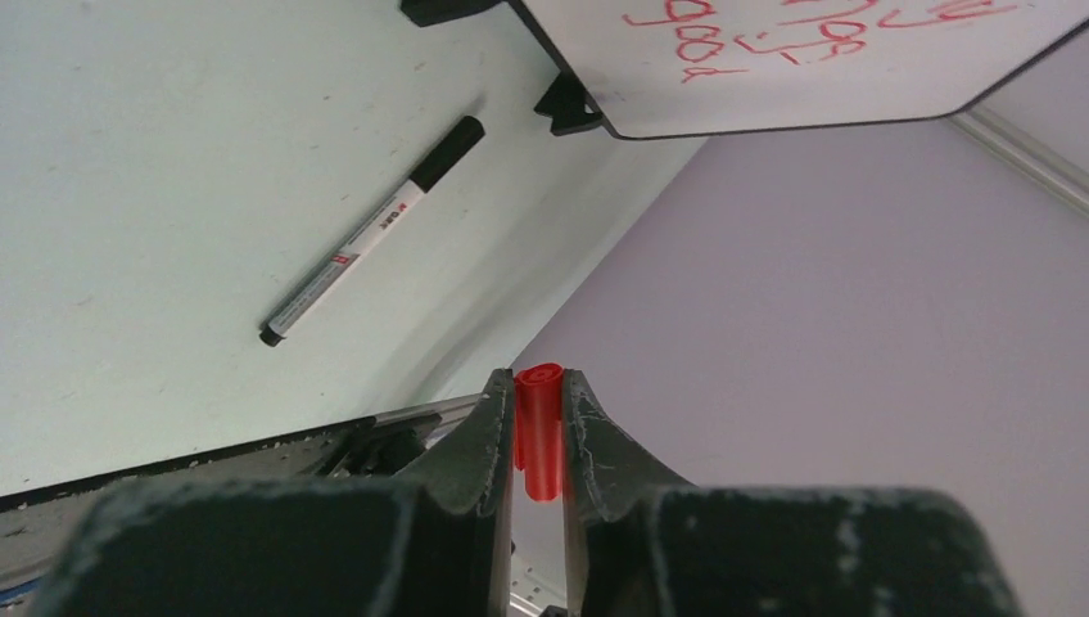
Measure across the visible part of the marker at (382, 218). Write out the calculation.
Actual span ≈ 14.2 cm
Endpoints: (264, 341), (478, 121)
Apparent span = sqrt((478 - 264)^2 + (341 - 121)^2) = 307 px
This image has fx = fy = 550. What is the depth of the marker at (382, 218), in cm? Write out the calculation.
Distance from the camera = focal length * actual span / apparent span = 550 * 14.2 / 307 = 25.4 cm
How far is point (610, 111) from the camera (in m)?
0.325
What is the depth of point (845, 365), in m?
0.753
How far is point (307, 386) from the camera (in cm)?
33.3
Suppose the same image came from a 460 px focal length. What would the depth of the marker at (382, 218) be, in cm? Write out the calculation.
Distance from the camera = focal length * actual span / apparent span = 460 * 14.2 / 307 = 21.3 cm
